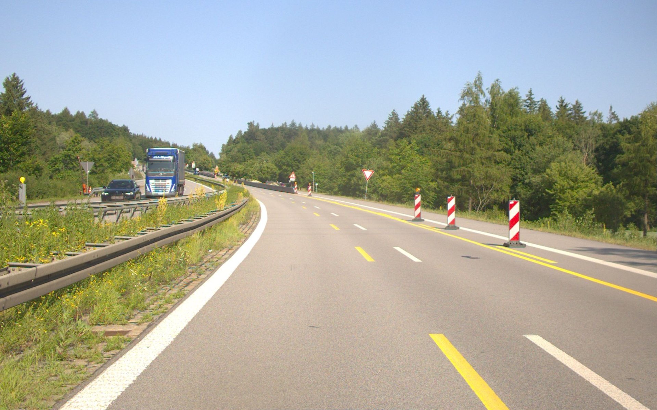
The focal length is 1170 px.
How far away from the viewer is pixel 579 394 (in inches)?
349

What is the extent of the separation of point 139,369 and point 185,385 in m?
1.01

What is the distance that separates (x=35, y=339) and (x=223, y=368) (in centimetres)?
170

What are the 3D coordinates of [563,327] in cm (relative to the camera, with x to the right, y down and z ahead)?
(263, 140, 1305)

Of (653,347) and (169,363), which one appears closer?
(169,363)

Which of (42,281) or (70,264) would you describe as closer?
(42,281)

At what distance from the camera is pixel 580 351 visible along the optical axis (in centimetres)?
1116

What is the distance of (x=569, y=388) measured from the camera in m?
9.11

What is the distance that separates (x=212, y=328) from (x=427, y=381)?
163 inches

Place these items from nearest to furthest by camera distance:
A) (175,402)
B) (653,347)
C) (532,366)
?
(175,402)
(532,366)
(653,347)

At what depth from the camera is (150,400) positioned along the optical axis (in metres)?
8.54

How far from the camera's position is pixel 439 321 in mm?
13552

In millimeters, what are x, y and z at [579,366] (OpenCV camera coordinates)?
(2200, 1436, 10203)

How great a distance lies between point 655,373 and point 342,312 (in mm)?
5452

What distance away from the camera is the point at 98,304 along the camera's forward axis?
1274 centimetres

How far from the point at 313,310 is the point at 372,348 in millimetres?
3505

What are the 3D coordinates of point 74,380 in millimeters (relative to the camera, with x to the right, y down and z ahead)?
(-2001, 1417, 9301)

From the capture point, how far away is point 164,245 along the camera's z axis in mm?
18800

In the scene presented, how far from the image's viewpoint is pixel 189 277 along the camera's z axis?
19.7 meters

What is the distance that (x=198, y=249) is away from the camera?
2266 cm

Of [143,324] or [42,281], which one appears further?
[143,324]

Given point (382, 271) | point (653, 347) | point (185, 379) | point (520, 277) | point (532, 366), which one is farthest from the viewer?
point (382, 271)

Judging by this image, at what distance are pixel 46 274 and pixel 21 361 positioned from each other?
1.21 meters
